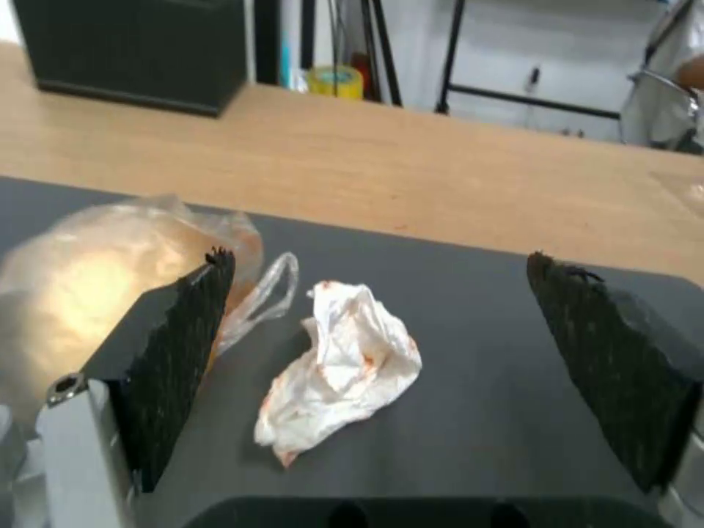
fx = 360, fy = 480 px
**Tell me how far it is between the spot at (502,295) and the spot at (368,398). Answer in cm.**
13.2 centimetres

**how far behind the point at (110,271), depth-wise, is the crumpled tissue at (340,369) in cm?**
2.8 centimetres

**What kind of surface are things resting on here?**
They are on a dark grey mat laid over a light wooden table.

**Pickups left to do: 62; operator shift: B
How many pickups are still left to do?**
There are 62 pickups left to do.

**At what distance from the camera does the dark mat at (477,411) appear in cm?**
18.8 centimetres

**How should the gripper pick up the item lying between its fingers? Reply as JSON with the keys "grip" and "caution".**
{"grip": "Close the fingers gently around the bunched middle and lift straight up.", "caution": "It is thin and stained, so avoid tearing it or smearing the stains on other things."}

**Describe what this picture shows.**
Two dark gripper fingers are held open over a table, with a stained, crumpled white tissue between them and a clear plastic bag on the left.

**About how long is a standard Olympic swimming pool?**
An Olympic swimming pool is 50 metres long.

